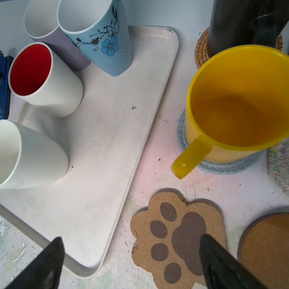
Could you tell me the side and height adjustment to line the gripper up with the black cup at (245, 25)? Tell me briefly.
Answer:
11.7 centimetres right and 12.0 centimetres up, then it's aligned.
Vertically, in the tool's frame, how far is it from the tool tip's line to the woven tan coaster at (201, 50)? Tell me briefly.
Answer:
Approximately 10.4 centimetres up.
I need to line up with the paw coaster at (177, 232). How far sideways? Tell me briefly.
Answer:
Approximately 6.4 centimetres right.
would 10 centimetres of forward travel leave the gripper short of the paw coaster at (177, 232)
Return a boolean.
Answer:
False
